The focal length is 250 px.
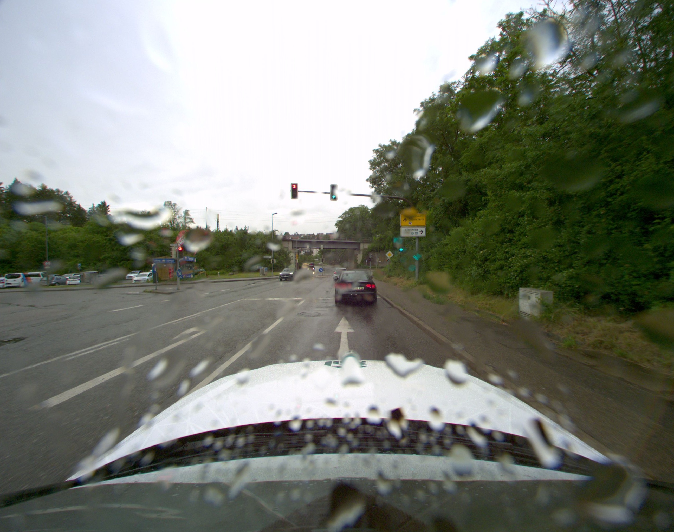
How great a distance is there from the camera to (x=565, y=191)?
5820 millimetres

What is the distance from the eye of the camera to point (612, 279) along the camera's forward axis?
4.85 meters

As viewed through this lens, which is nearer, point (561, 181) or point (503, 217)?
point (561, 181)

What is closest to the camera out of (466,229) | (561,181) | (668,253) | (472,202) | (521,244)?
(668,253)

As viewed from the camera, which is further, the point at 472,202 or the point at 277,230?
the point at 277,230

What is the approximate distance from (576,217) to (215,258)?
57.0 m

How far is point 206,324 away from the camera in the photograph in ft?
22.5

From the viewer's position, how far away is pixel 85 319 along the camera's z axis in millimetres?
8129

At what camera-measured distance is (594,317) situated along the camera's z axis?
5251mm

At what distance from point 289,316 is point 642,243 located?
25.9ft

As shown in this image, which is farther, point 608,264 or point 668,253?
point 608,264

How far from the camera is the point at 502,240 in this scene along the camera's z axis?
8490mm

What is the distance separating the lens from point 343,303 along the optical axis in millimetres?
10276

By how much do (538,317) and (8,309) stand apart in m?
20.3

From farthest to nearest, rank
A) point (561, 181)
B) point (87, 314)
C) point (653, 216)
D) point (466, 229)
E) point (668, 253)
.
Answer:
point (466, 229) > point (87, 314) > point (561, 181) > point (653, 216) > point (668, 253)

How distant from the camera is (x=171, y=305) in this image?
424 inches

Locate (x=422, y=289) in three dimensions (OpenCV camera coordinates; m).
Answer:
(4.11, 1.25, 12.78)

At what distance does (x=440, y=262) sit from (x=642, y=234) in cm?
945

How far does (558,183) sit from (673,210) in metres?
2.16

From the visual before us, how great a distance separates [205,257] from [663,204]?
192ft

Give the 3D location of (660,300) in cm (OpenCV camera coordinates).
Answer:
(517, 57, 410)

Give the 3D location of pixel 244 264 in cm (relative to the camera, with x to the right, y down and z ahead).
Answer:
(-2112, 3, 5446)

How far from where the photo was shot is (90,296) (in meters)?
16.3
